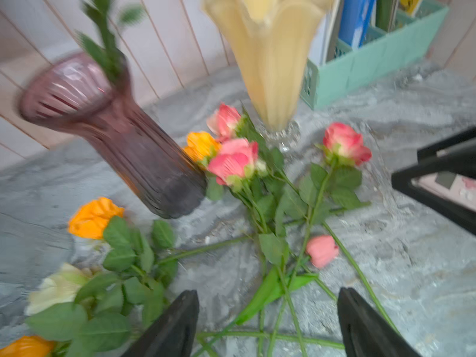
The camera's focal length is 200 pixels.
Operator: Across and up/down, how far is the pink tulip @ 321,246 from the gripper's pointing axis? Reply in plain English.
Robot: Shift 71 mm right and 103 mm down.
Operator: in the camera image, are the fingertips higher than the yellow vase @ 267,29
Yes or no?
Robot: No.
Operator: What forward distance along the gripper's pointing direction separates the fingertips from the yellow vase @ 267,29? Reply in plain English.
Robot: Roughly 161 mm ahead of the tips.
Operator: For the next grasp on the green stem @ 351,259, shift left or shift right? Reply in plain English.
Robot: right
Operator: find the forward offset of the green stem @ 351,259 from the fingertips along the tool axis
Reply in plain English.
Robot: 139 mm ahead.
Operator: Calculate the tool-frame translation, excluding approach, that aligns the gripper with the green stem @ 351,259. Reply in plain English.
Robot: It's 115 mm right and 126 mm down.
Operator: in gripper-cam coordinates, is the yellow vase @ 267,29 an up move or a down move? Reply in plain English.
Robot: Up, in its own frame.
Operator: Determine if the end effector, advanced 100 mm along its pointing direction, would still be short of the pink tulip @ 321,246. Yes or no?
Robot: yes
